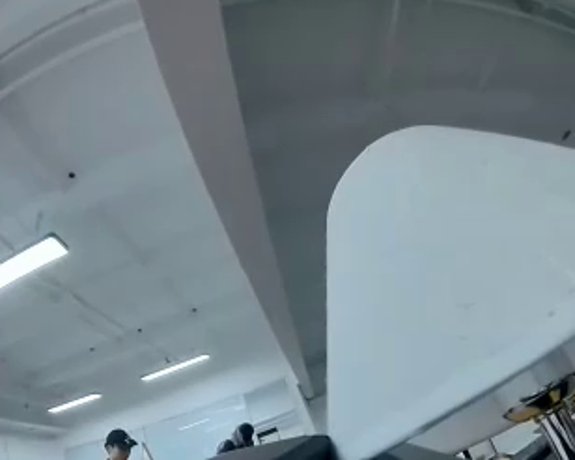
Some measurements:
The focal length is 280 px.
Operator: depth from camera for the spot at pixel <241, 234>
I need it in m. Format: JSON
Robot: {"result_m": 1.58}
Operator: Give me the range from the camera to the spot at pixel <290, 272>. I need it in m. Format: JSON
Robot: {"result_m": 4.47}
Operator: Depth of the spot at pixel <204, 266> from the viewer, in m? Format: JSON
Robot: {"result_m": 3.97}
